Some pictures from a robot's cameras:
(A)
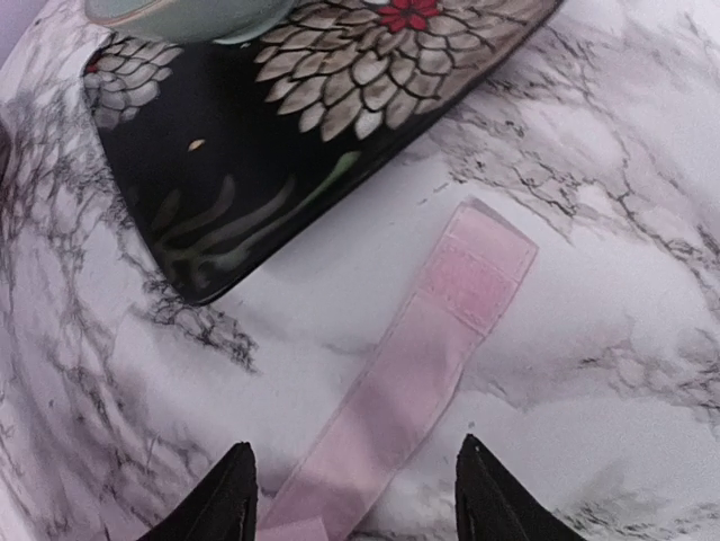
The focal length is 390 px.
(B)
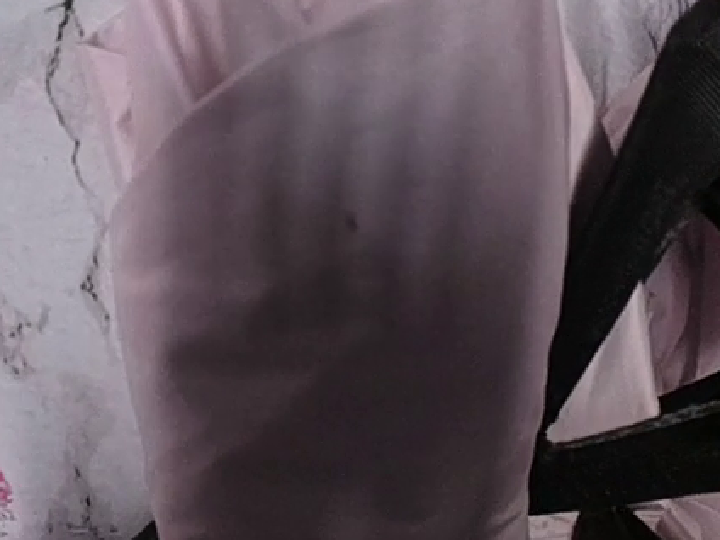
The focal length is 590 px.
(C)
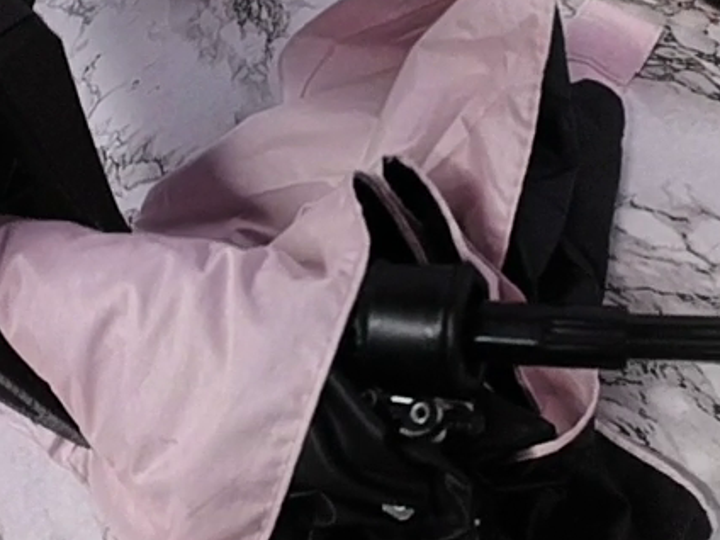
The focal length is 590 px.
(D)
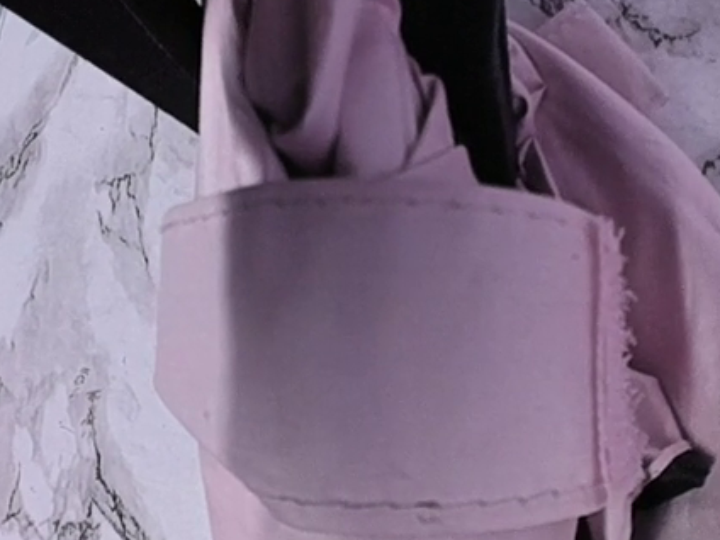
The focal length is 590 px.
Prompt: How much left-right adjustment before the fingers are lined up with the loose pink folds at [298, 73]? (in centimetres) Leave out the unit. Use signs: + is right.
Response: -0.9

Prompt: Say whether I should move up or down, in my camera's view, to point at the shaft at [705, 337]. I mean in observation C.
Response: up

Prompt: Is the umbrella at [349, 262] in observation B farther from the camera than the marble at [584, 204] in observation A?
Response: No.

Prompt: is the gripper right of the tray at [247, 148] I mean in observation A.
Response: Yes.

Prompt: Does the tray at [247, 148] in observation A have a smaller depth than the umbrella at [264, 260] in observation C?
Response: No.

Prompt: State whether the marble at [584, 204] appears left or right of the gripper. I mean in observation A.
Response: right

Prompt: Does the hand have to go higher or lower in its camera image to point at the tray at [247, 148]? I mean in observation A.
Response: up

